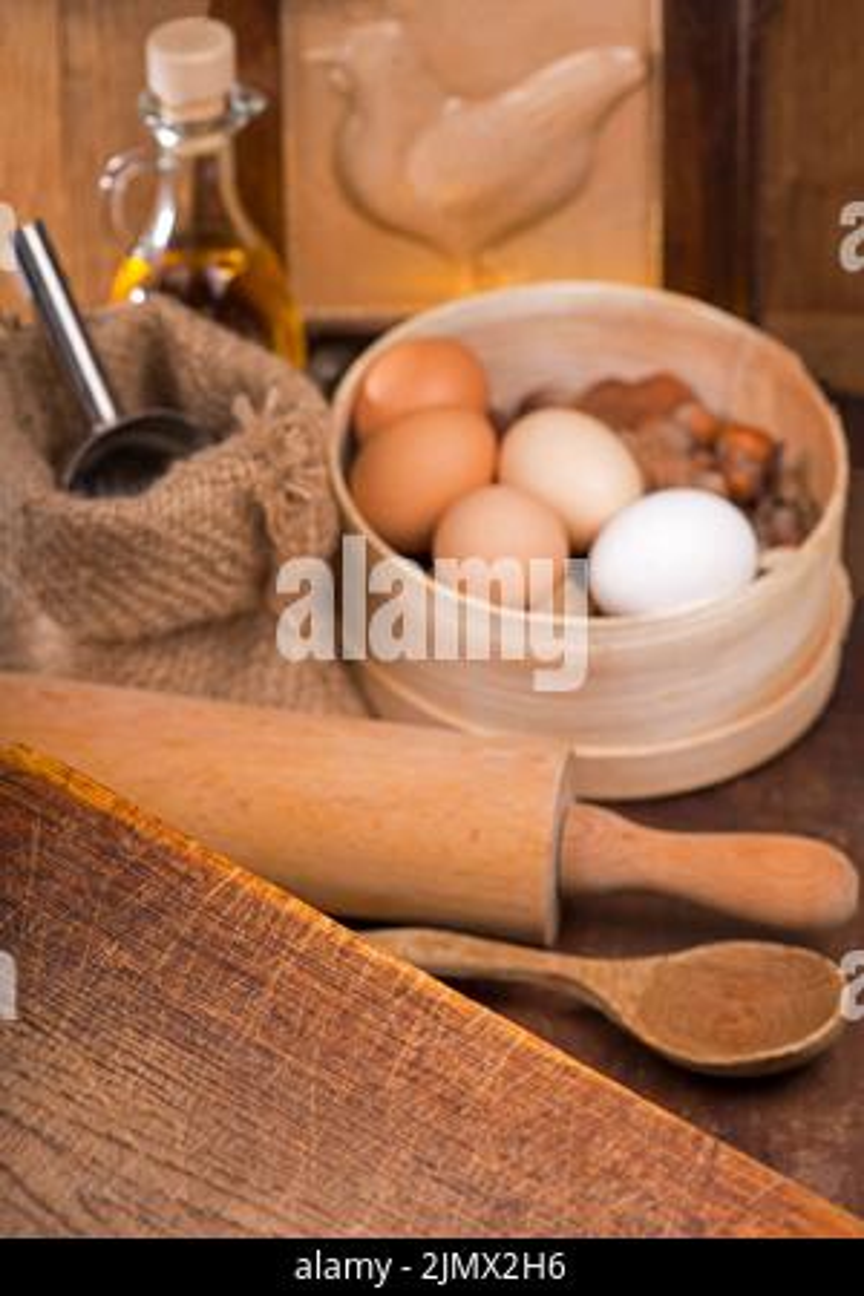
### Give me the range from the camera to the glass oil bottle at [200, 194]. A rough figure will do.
~135 centimetres

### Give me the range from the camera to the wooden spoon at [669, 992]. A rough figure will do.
~113 centimetres

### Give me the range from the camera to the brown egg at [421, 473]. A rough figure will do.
~125 centimetres

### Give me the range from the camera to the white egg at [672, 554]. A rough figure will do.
~122 centimetres

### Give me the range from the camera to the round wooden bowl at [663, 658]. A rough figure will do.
~120 centimetres

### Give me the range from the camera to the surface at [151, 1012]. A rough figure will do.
~102 centimetres

